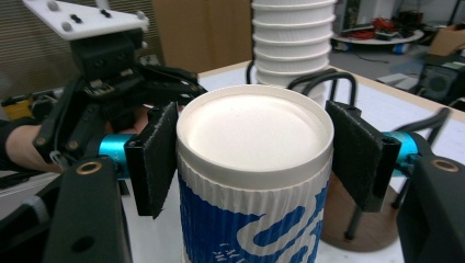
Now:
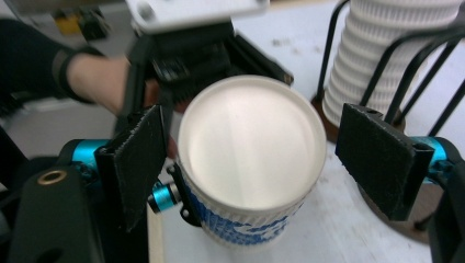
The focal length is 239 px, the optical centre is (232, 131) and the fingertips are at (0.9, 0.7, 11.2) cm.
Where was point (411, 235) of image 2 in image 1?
[344, 245]
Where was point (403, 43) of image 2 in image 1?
[294, 86]
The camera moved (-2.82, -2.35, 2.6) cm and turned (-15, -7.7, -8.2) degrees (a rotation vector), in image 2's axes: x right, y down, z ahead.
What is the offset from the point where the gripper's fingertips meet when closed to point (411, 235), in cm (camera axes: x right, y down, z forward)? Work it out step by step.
In image 1: (344, 245)
Lens distortion: small
Corrected for the turn = (344, 245) rotated by (15, 7.7, 8.2) degrees = (360, 196)
Disparity in x = 360 - 411 = -51 px
Pixels from centre = 360 - 232 = 128 px
Depth = (focal length * move right - pixels from centre * move ahead) / disparity = (239 * (-2.82) - 128 * 2.6) / (-51) = (-673.98 - 332.8) / (-51) = -1006.78 / (-51) = 19.7 cm
Right of the camera: about 14.9 cm
Down from the camera: about 8.7 cm
Offset = (right, down, depth) - fingertips = (14.9, 8.7, 19.7) - (0.9, 0.7, 11.2) = (14.0, 8.0, 8.5) cm
Between the fingers? no
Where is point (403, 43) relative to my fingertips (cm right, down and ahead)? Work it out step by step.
In image 1: (294, 86)
Lens distortion: small
Corrected for the turn = (294, 86) rotated by (15, 7.7, 8.2) degrees = (349, 26)
Disparity in x = 349 - 403 = -54 px
Pixels from centre = 349 - 232 = 117 px
Depth = (focal length * move right - pixels from centre * move ahead) / disparity = (239 * (-2.82) - 117 * 2.6) / (-54) = (-673.98 - 304.2) / (-54) = -978.18 / (-54) = 18.1 cm
Right of the camera: about 13.1 cm
Down from the camera: about -6.7 cm
Offset = (right, down, depth) - fingertips = (13.1, -6.7, 18.1) - (0.9, 0.7, 11.2) = (12.2, -7.4, 6.9) cm
Between the fingers? no
